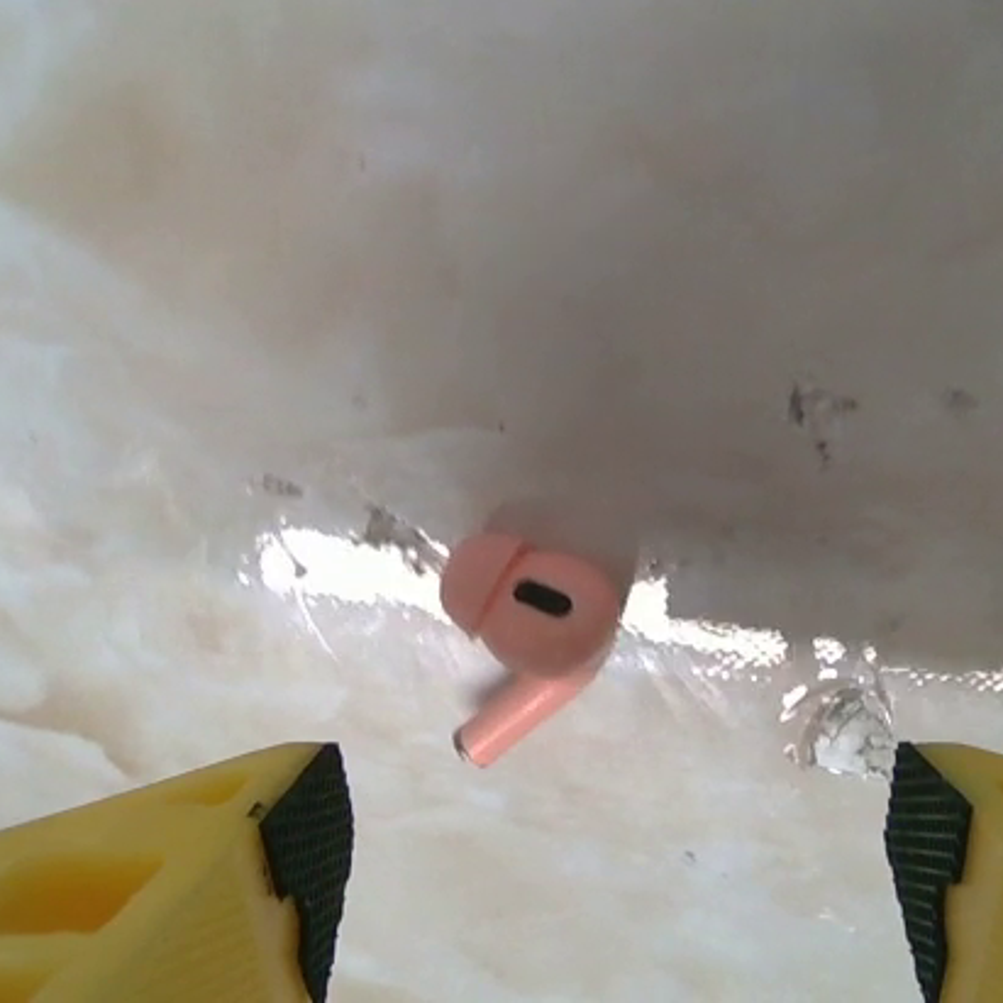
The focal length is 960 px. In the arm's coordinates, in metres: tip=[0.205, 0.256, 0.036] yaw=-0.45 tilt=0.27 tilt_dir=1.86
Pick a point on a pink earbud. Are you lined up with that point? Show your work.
Pink earbud: at (542, 611)
Going straight down, the gripper lands at: (662, 650)
Gap right in the image: about -0.012 m
Gap up in the image: about 0.010 m
Image right, in the arm's axes = (cos(yaw), sin(yaw)) = (cos(-0.45), sin(-0.45)) = (0.900, -0.435)
Image up, in the arm's axes = (-sin(yaw), cos(yaw)) = (0.435, 0.900)
Move = gap right * image right + gap up * image up = -0.012 * (0.900, -0.435) + 0.010 * (0.435, 0.900) = (-0.006, 0.014) m
New position = tip + move = (0.205, 0.256) + (-0.006, 0.014) = (0.199, 0.270) m
Length of the move = sqrt((-0.006)^2 + 0.014^2) = 0.015 m
Lined up (within 0.02 m)? 0.015 < 0.02, so yes
